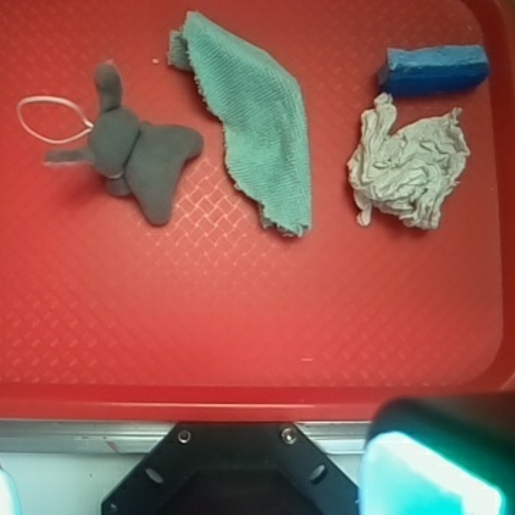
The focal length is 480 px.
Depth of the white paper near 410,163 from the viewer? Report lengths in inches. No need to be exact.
Roughly 11 inches.
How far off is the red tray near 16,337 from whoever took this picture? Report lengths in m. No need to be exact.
Roughly 0.29 metres.
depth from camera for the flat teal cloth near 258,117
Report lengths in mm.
Roughly 281 millimetres.
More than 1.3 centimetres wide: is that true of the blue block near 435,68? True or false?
True.
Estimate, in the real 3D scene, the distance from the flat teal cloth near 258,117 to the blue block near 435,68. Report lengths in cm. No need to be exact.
Roughly 11 centimetres.
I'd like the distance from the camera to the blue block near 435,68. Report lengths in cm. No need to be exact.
Roughly 28 centimetres.
